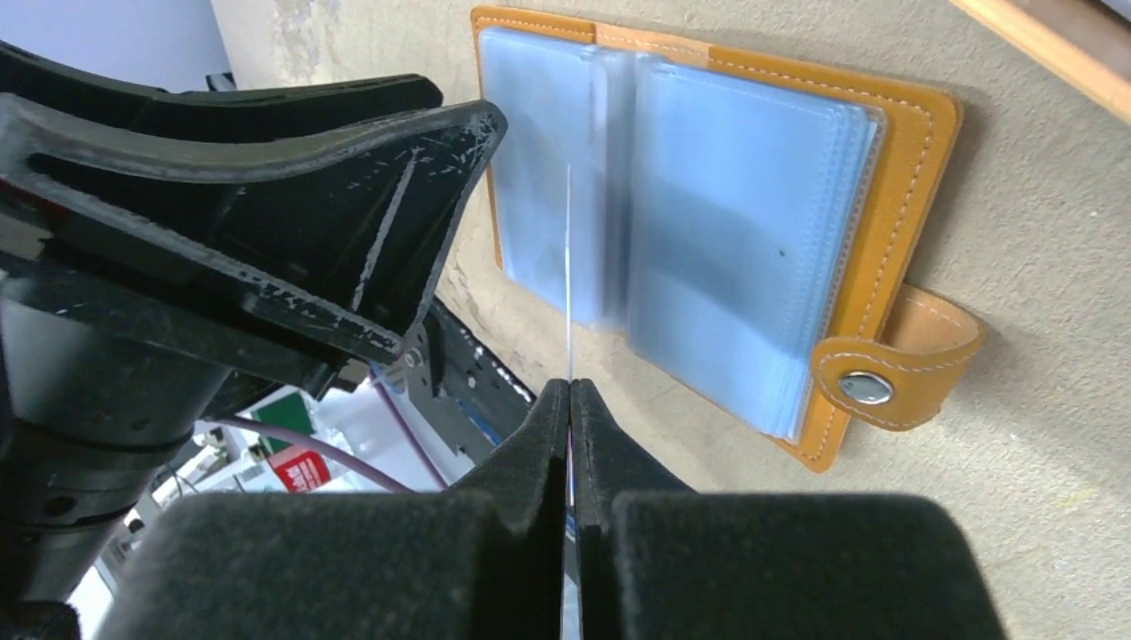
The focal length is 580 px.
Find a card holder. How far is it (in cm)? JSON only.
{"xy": [858, 356], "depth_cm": 11.8}
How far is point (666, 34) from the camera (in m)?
0.15
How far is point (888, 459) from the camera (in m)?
0.15
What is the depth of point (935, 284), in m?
0.13
